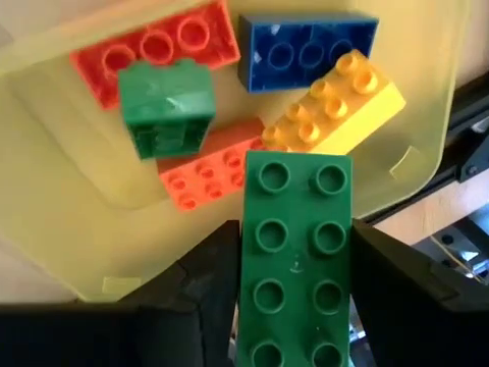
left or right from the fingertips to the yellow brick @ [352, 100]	right
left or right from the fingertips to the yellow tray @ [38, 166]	left
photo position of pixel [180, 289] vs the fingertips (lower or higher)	lower
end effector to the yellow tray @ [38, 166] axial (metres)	0.070
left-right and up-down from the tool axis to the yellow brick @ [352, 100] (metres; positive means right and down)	(0.033, -0.038)
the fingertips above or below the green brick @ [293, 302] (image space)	above
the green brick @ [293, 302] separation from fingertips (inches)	0.9
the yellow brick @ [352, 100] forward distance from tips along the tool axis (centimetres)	5.8
